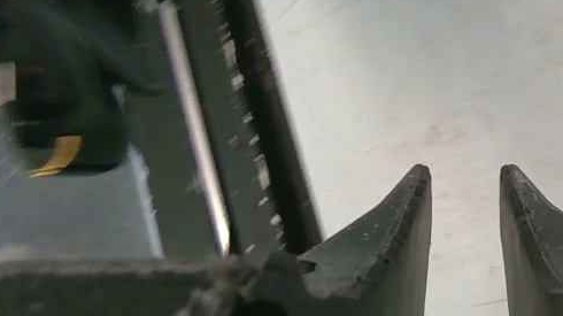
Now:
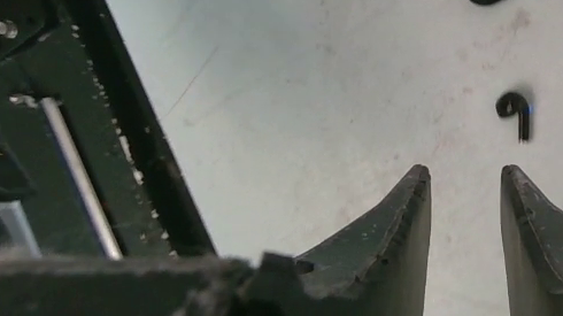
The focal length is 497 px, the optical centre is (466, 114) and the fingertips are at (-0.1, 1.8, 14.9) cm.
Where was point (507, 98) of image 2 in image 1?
out of view
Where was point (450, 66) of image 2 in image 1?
out of view
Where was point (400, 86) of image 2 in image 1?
[509, 6]
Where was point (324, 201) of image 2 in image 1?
[416, 116]
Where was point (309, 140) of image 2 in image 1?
[410, 54]
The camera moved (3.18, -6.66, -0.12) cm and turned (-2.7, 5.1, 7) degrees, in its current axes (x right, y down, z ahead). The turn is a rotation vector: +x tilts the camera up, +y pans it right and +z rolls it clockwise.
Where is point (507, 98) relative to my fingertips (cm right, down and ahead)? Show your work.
Same point in image 1: out of view, so can't triangulate
Depth ≈ 28.7 cm
Right of the camera = (x - centre x) * depth / focal length = (507 - 466) * 28.7 / 497 = 2.4 cm
Down from the camera = (y - centre y) * depth / focal length = (98 - 114) * 28.7 / 497 = -0.9 cm
Offset = (right, down, depth) - fingertips = (2.4, -0.9, 28.7) - (-0.1, 1.8, 14.9) = (2.5, -2.7, 13.8) cm
If I closed now, would that point be between the fingertips? no
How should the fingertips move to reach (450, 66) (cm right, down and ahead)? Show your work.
Same point in image 1: out of view, so can't triangulate
Depth ≈ 30.1 cm
Right of the camera = (x - centre x) * depth / focal length = (450 - 466) * 30.1 / 497 = -1.0 cm
Down from the camera = (y - centre y) * depth / focal length = (66 - 114) * 30.1 / 497 = -2.9 cm
Offset = (right, down, depth) - fingertips = (-1.0, -2.9, 30.1) - (-0.1, 1.8, 14.9) = (-0.9, -4.7, 15.2) cm
If I closed now, would that point be between the fingertips? no
